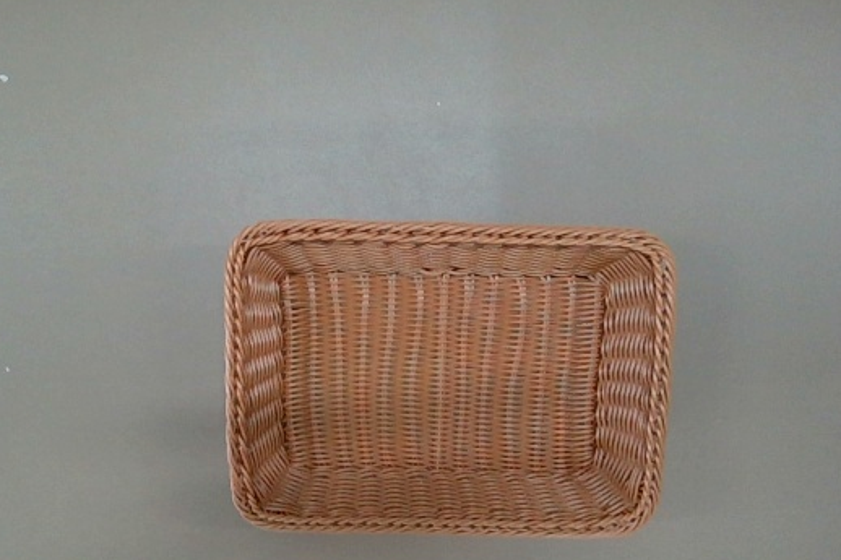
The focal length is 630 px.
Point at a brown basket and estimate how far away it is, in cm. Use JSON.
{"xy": [434, 377], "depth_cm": 54.2}
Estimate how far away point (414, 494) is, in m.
0.525
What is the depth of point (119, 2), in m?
0.505
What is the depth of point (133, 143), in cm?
52.0
